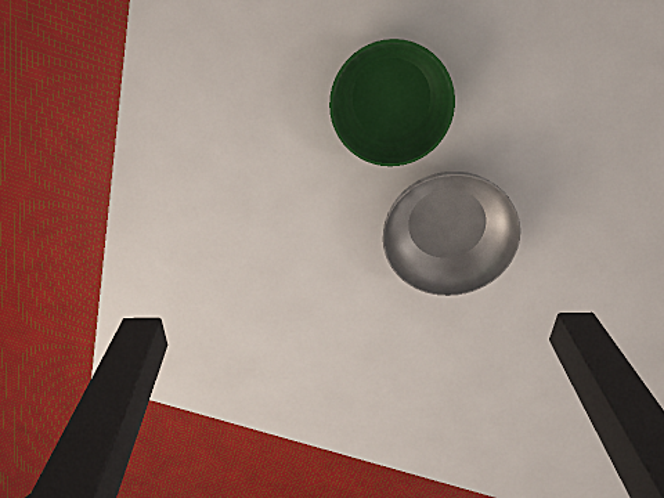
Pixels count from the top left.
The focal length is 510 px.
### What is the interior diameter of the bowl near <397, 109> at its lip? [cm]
8.2

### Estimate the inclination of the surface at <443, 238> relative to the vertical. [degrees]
90

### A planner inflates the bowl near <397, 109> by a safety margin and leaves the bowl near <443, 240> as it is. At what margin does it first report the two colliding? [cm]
1.6

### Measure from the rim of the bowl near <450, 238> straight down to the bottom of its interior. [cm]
2.6

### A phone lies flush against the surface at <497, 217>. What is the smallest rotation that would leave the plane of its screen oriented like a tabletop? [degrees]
34

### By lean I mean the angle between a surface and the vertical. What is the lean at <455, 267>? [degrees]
57

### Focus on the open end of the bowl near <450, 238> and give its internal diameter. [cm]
10.2

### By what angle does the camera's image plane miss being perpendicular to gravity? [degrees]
28

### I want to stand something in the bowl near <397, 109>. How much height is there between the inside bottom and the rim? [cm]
2.5

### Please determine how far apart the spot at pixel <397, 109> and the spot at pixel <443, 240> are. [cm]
11.5

